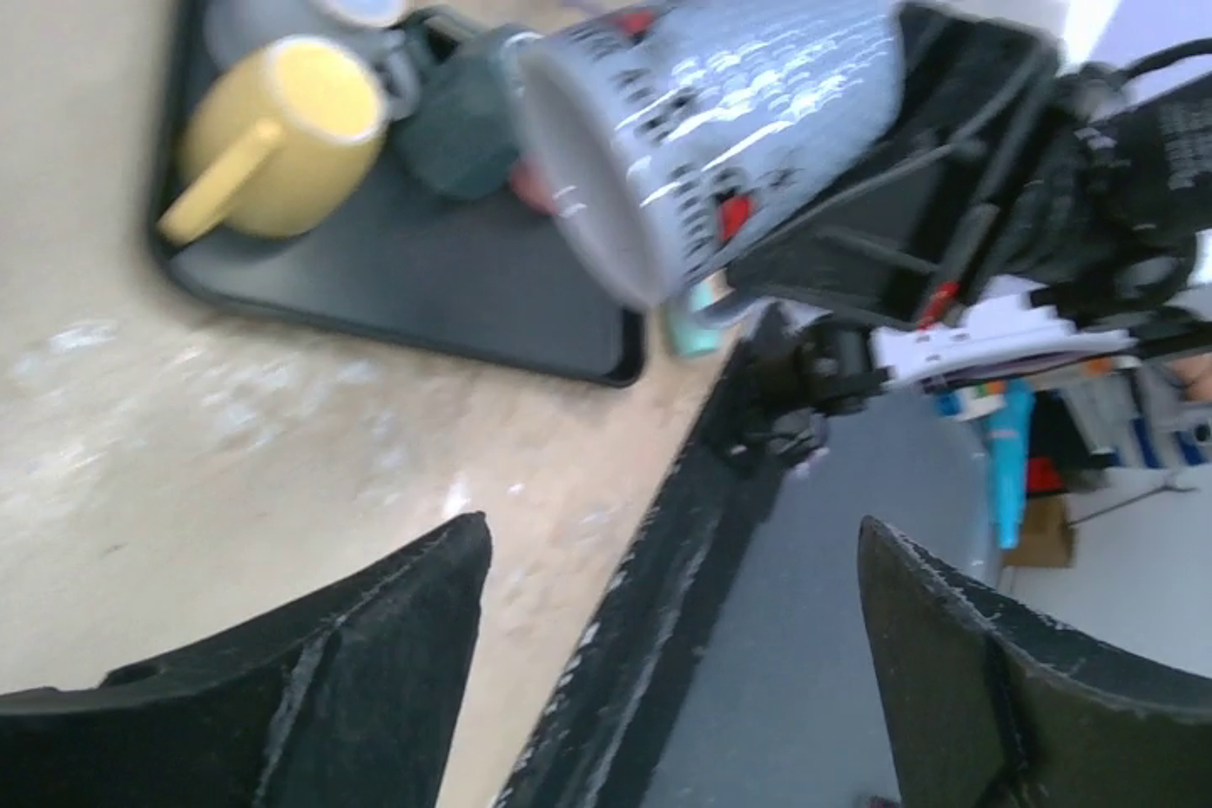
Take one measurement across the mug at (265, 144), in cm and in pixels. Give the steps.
Real size: about 9.2 cm
Endpoints: (189, 123), (366, 174)
Size in pixels = sqrt((366 - 189)^2 + (174 - 123)^2) = 184 px
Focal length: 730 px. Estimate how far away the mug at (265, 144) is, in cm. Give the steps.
Distance = focal length * real size / size in pixels = 730 * 9.2 / 184 = 36.5 cm
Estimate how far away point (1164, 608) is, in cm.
239.4
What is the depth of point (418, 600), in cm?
10.9
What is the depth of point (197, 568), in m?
0.369
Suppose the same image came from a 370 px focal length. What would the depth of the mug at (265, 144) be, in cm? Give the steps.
Distance = focal length * real size / size in pixels = 370 * 9.2 / 184 = 18.5 cm
